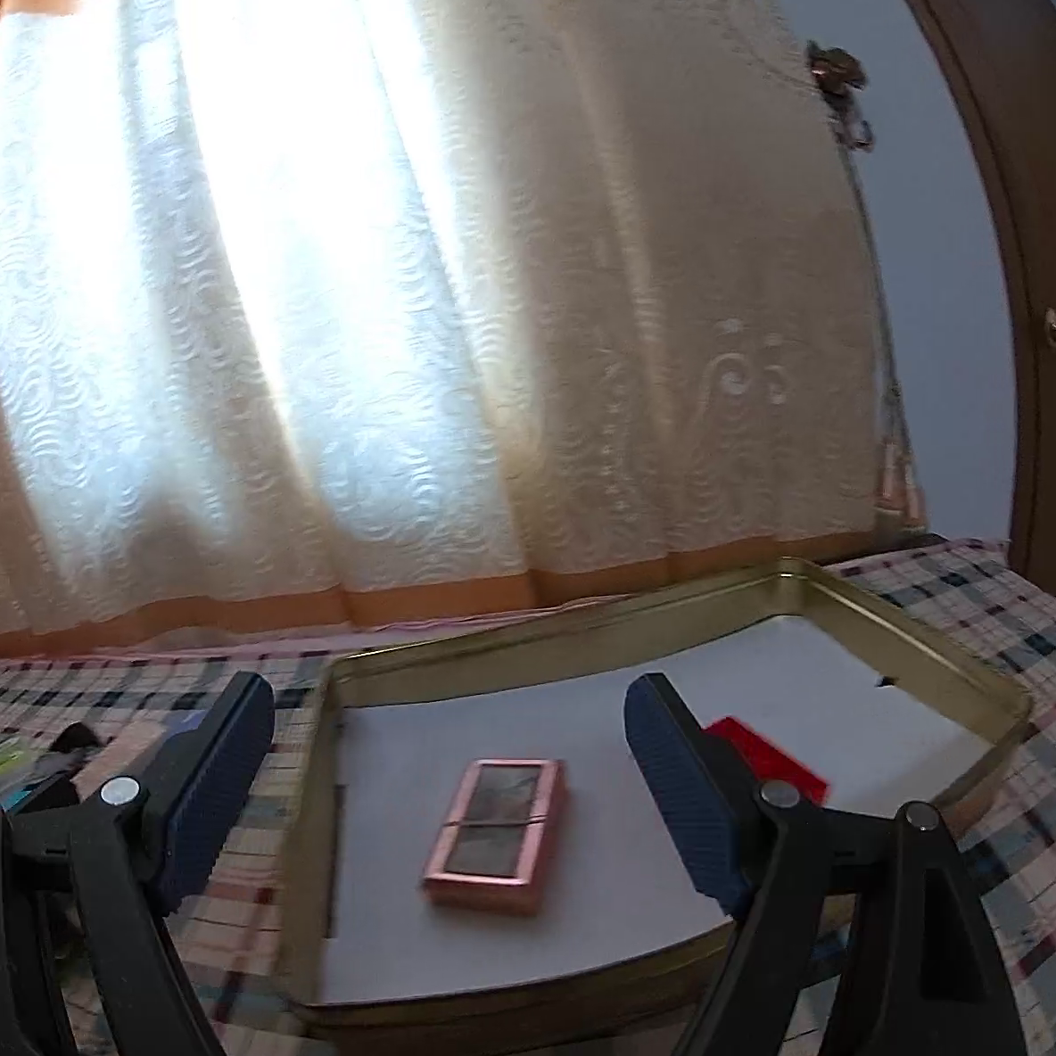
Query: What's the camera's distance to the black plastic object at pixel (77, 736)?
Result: approx. 25.1 cm
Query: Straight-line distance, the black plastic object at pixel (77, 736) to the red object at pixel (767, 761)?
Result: approx. 35.1 cm
